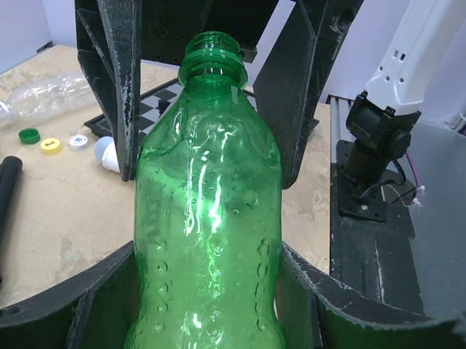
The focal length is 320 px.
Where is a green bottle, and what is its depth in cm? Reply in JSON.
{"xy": [205, 331], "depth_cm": 9.6}
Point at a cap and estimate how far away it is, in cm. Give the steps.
Pixel: (28, 135)
Edge pixels: (19, 136), (40, 136)
Apparent size = 40 - 19 = 21 px
Actual size ~ 3.2 cm
Depth = focal length * actual size / apparent size = 320 * 3.2 / 21 = 48.8 cm
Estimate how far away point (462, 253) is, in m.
0.447
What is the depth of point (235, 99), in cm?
12.9
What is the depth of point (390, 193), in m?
0.523
